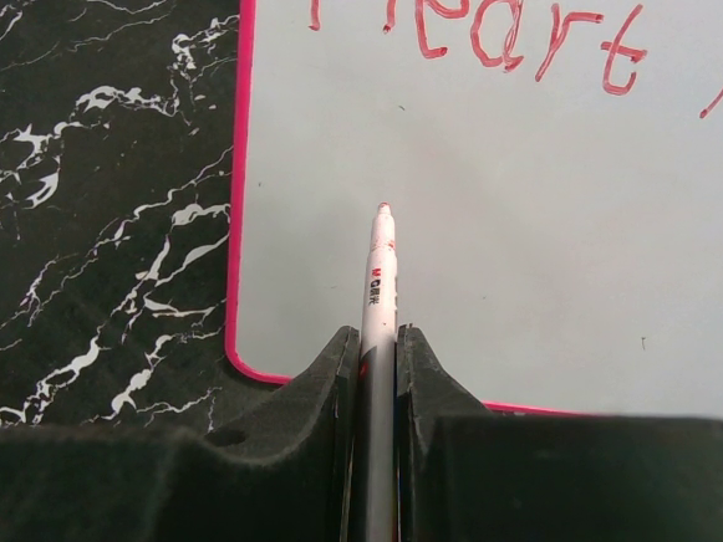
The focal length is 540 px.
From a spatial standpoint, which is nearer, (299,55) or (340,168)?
(299,55)

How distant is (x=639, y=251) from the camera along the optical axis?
26.7 centimetres

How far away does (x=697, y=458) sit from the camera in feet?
0.101

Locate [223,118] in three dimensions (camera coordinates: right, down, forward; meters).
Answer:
(-0.098, -0.110, 0.400)

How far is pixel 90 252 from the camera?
35.6 centimetres

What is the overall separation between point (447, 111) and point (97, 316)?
24.8 centimetres

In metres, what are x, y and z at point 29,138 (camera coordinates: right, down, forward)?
(-0.218, -0.087, 0.375)

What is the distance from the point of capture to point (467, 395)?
95 millimetres

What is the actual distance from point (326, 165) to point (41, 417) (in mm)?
226

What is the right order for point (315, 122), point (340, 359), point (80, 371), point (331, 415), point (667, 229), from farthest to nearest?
point (80, 371) > point (667, 229) > point (315, 122) > point (340, 359) > point (331, 415)

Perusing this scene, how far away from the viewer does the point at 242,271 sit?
280 millimetres

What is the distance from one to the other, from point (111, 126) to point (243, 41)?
209 mm

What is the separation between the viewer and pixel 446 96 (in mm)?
228

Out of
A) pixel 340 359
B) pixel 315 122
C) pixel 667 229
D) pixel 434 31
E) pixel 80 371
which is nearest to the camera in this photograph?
pixel 340 359

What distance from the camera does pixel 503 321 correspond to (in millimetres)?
296

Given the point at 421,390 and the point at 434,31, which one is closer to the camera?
the point at 421,390

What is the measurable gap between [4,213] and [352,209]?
24.0cm

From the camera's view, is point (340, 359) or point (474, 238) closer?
point (340, 359)

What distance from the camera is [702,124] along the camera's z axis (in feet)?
0.752

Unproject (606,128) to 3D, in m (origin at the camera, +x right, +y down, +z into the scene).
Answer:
(0.110, -0.064, 0.233)

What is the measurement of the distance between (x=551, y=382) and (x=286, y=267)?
0.573 feet

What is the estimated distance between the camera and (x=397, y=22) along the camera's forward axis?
21.2cm

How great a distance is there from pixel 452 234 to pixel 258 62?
11.7cm
